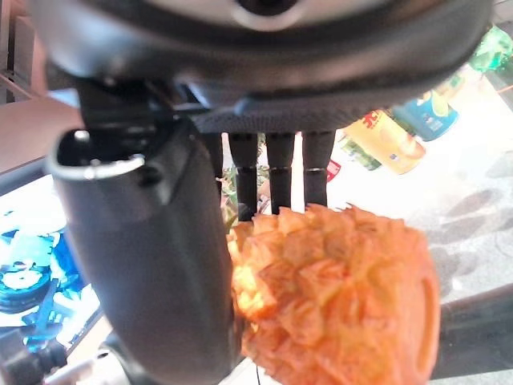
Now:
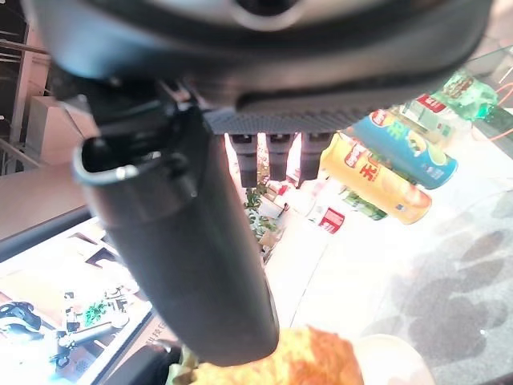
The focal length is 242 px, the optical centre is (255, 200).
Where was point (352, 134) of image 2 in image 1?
hidden
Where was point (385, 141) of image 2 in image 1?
hidden
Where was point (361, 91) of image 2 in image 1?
on the gripper
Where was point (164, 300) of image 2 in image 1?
on the gripper
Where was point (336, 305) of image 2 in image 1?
hidden
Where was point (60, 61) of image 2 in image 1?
on the gripper
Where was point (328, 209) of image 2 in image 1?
hidden
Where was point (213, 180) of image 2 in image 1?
on the gripper
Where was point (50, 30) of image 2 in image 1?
on the gripper
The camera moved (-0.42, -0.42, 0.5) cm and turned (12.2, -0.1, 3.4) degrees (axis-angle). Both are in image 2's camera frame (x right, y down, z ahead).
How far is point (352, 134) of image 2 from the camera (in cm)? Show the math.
Same point in image 1: hidden, so can't triangulate
Estimated depth ≈ 41.3 cm
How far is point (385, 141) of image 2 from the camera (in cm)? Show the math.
Same point in image 1: hidden, so can't triangulate
Estimated depth ≈ 40.2 cm
